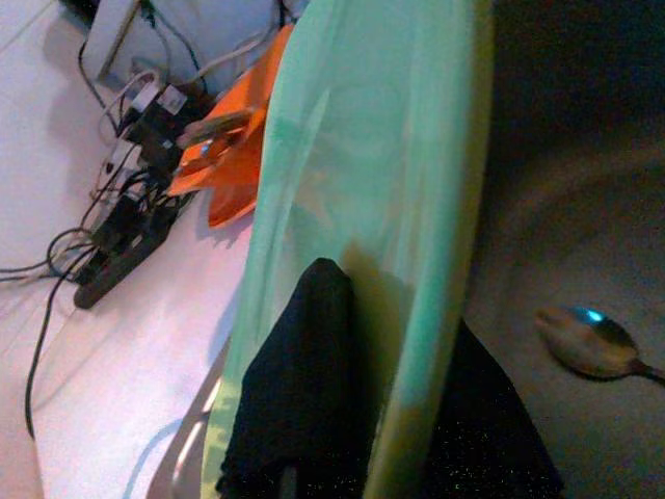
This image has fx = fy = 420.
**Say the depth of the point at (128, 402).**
35.2 centimeters

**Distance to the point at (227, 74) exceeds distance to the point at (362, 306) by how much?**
55.6 centimeters

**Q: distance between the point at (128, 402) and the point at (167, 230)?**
28.5 centimeters

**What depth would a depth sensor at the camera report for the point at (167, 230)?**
58.4 centimeters

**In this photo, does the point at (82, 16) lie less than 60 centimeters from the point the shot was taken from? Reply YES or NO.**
NO

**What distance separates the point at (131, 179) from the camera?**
66.7 centimeters

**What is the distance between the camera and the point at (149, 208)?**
60.0 centimeters

